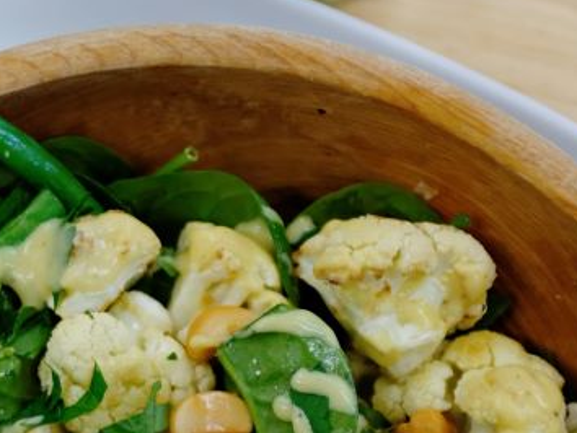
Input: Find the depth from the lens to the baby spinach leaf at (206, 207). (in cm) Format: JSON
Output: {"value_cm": 56.7}
